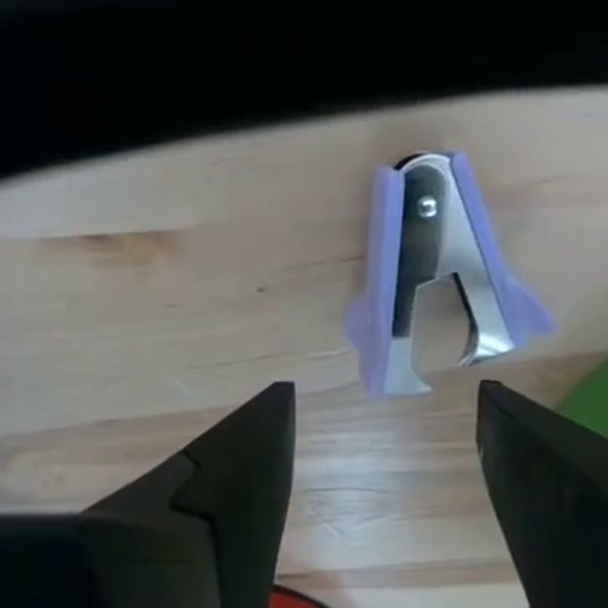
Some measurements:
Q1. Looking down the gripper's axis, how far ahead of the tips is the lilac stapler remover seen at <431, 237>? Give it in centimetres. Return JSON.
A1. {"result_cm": 2.3}

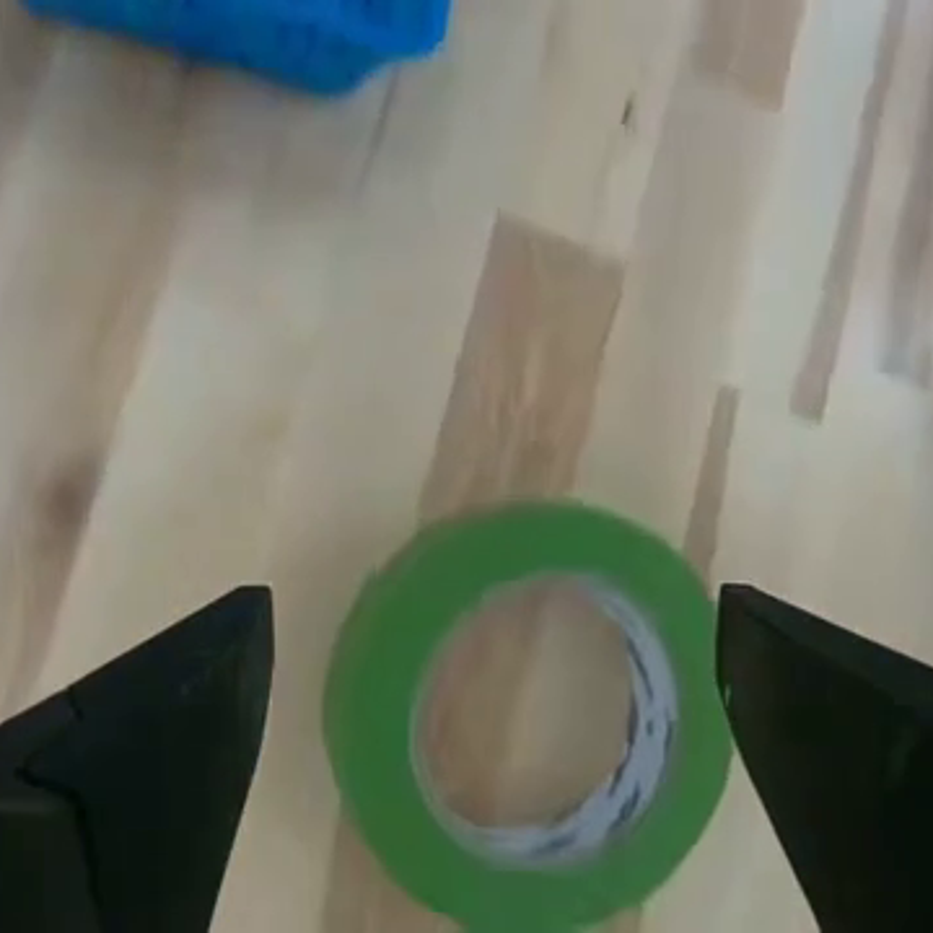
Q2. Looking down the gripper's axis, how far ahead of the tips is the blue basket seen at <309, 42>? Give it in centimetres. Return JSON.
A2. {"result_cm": 12.7}

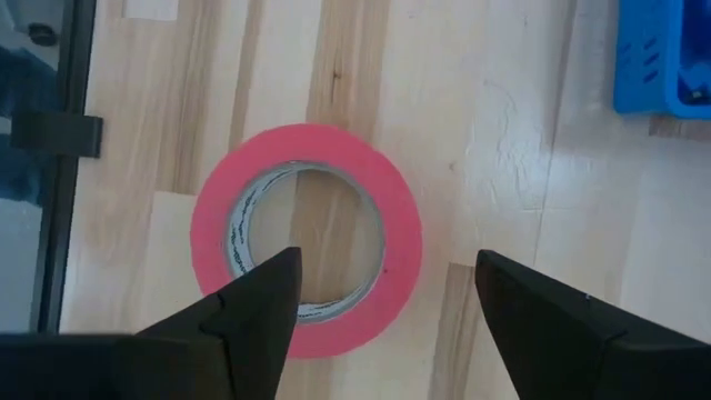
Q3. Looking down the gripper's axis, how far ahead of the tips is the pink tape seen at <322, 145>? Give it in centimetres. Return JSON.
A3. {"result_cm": 7.5}

